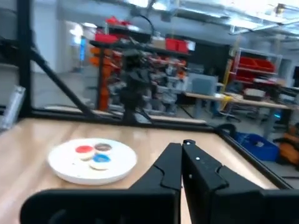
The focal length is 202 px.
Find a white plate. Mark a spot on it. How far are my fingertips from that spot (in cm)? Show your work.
Where the fingertips would meet: pixel (180, 147), depth ≈ 10.9 cm
White plate: pixel (93, 173), depth ≈ 42.2 cm
Forward = object depth - fingertip depth = 42.2 - 10.9 = 31.3 cm
Right of the fingertips ≈ -15.1 cm
Down from the fingertips ≈ 10.9 cm
Total distance = sqrt(forward^2 + right^2 + down^2) = sqrt(31.3^2 + (-15.1)^2 + 10.9^2) = 36.4 cm
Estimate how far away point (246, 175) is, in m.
0.54
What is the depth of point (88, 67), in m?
2.68
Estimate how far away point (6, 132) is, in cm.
57.7
